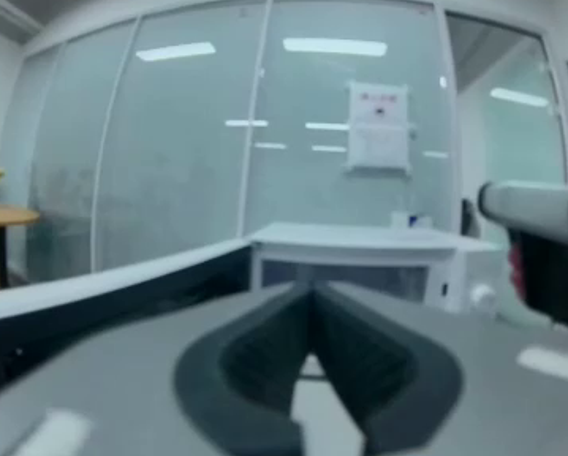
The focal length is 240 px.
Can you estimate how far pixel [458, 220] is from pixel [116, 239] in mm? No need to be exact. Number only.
1931
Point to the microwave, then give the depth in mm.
[353, 257], 363 mm
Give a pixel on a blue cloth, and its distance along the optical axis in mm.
No blue cloth in view.
